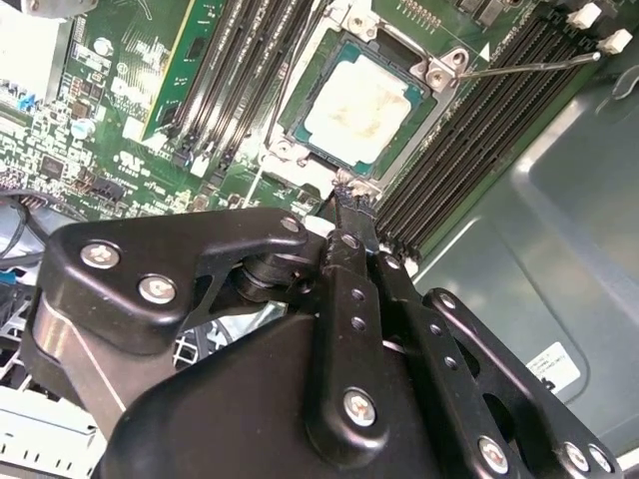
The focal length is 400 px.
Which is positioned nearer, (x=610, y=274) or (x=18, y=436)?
(x=610, y=274)

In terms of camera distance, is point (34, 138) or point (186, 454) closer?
point (186, 454)

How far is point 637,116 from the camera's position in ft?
0.555

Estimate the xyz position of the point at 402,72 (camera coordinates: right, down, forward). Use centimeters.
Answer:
(4.1, -8.0, 19.0)

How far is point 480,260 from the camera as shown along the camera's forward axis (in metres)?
0.212

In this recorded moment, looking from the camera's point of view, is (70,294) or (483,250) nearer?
(70,294)

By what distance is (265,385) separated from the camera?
6.6 cm

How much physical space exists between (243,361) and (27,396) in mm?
218

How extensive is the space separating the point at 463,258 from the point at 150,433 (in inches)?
8.03

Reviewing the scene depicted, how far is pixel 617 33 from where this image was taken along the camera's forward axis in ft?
0.555

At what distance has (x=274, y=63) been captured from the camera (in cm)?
19.0

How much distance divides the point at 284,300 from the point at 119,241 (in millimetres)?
50

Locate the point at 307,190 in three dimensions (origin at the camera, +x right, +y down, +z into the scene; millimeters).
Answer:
(-6, -28, 230)

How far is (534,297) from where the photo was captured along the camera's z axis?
0.561ft

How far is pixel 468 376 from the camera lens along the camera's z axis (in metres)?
0.083

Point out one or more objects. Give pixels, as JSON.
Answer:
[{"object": "thin wire lever", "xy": [528, 67]}]

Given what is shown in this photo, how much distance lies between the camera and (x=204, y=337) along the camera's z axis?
22.9cm

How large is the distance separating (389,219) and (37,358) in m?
0.194
